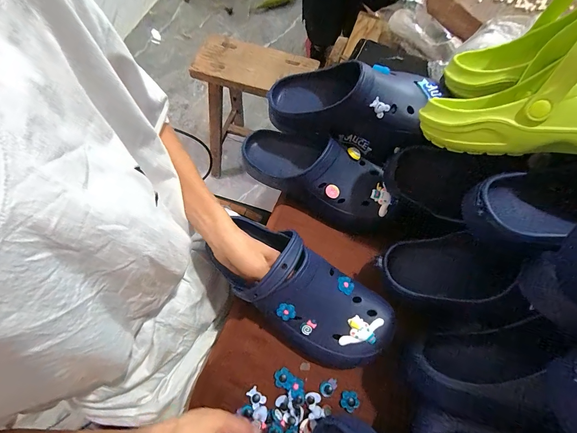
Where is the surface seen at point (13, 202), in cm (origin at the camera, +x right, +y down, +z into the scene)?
(-15.7, -0.8, 16.5)

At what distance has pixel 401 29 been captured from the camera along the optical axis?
2.117 feet

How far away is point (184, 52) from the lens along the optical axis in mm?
1660

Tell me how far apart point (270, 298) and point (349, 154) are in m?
0.26

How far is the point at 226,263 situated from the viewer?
15.14 inches

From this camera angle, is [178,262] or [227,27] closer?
[178,262]

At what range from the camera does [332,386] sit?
410 millimetres

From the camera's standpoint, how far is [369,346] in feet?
1.25

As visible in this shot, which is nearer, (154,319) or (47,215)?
(47,215)

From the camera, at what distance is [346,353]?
38.4 centimetres

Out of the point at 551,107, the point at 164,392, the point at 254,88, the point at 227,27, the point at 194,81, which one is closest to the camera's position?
the point at 551,107

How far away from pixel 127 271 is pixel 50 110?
0.14 m

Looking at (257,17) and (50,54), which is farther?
(257,17)

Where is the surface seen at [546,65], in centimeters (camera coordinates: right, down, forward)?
(27.8, -16.2, 31.1)

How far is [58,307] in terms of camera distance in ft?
0.68

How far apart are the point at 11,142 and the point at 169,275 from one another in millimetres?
202

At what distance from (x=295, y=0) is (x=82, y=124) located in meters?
2.11

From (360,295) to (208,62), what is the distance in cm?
79.2

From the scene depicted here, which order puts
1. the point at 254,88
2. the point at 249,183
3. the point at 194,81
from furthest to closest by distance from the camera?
the point at 194,81
the point at 249,183
the point at 254,88

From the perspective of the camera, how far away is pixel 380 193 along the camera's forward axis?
460mm

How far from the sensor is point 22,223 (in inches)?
6.68

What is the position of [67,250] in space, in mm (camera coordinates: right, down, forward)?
(-159, 25, 207)
